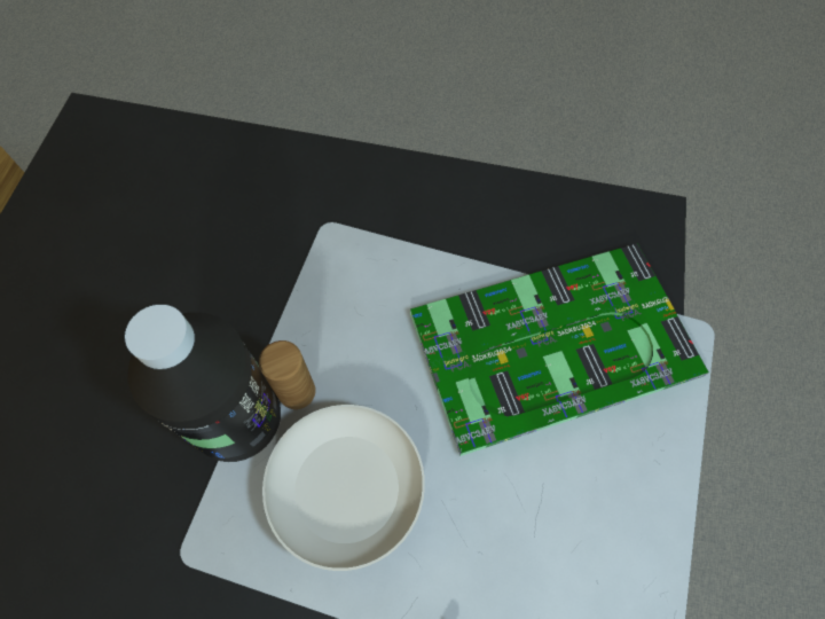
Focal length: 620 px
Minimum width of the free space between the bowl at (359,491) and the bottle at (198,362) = 0.013 metres
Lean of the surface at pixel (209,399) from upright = 33°
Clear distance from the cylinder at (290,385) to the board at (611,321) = 0.086 metres
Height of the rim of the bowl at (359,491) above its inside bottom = 0.021 metres
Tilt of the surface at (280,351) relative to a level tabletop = 0°
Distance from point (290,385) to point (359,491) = 0.088 metres
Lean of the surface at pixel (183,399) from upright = 33°
